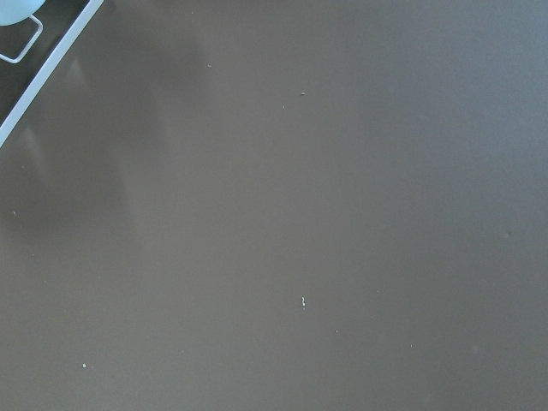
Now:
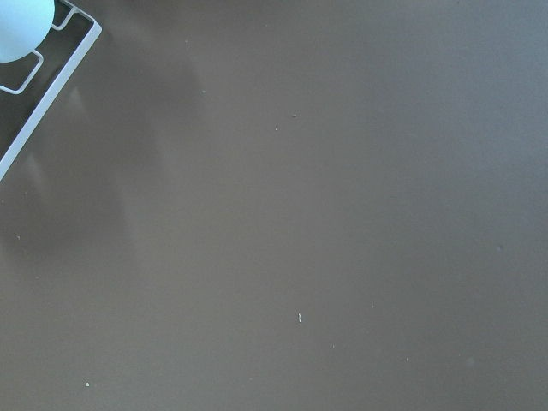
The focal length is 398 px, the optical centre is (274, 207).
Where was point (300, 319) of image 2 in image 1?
[303, 303]
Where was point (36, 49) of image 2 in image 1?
[34, 14]
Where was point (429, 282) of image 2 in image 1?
[436, 268]
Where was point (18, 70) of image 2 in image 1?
[17, 38]
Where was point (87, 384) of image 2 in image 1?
[84, 365]
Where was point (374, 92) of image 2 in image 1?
[386, 71]
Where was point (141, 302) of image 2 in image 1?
[142, 282]
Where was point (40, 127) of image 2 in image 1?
[39, 98]
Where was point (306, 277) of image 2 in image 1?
[312, 260]
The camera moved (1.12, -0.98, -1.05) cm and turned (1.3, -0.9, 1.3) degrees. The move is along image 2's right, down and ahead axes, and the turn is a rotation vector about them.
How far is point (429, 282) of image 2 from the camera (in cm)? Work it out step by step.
In image 1: (436, 268)
Lens distortion: small
With the camera's turn undone = (436, 268) rotated by (-1.3, 0.9, -1.3) degrees = (445, 274)
Parallax in x = 445 - 429 = 16 px
Pixels from centre = 445 - 274 = 171 px
Depth = (focal length * move right - pixels from centre * move ahead) / parallax = (398 * 1.12 - 171 * (-1.05)) / 16 = (445.76 - (-179.55)) / 16 = 625.31 / 16 = 39.1 cm
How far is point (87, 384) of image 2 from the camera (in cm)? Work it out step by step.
In image 1: (84, 365)
Lens distortion: small
With the camera's turn undone = (84, 365) rotated by (-1.3, 0.9, -1.3) degrees = (94, 379)
Parallax in x = 94 - 87 = 7 px, too small to triangulate
Depth by eye: about 37.6 cm
